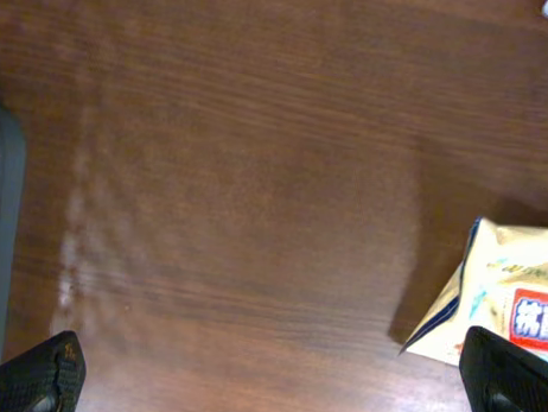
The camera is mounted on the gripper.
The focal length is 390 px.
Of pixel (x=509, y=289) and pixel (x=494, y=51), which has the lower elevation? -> pixel (x=494, y=51)
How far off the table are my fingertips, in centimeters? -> 22.0 cm
